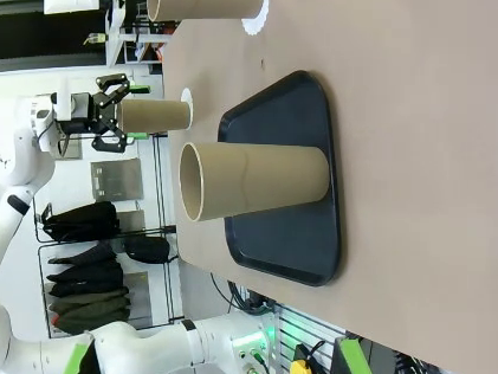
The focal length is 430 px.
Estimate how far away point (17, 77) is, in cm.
378.0
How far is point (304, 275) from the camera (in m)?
0.55
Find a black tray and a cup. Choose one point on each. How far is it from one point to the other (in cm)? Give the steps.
Black tray: pixel (292, 242), depth ≈ 58.2 cm
Cup: pixel (227, 179), depth ≈ 42.7 cm
Offset across the image ≈ 11.9 cm
Depth offset = 58.2 - 42.7 = 15.5 cm
Total distance = √(offset across the image² + depth offset²) = √(11.9² + 15.5²) = 19.5 cm
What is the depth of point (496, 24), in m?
0.24
